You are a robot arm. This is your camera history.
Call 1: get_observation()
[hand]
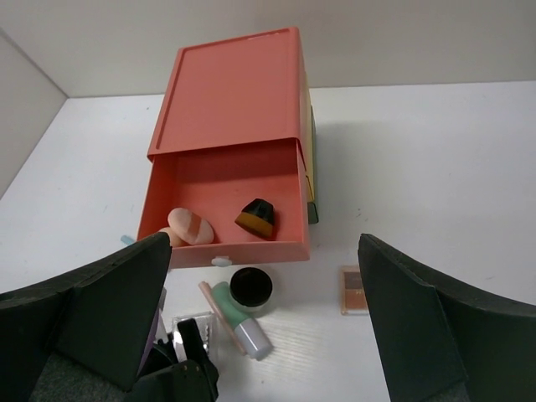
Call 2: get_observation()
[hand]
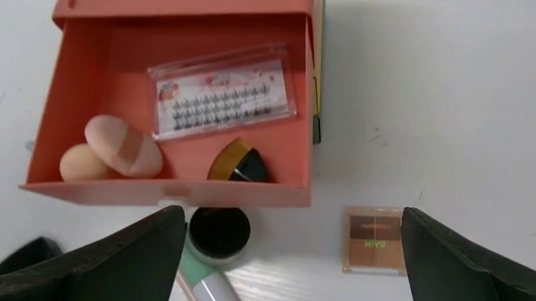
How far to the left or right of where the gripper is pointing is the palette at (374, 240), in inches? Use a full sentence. For the fingers to line up with the palette at (374, 240), the hand should shift 3.0 in right.
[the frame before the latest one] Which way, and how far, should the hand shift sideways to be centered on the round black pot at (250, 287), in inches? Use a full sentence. Taken left-right from the claw, the round black pot at (250, 287) is located 1.2 in left.
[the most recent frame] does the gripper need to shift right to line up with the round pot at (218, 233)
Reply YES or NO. NO
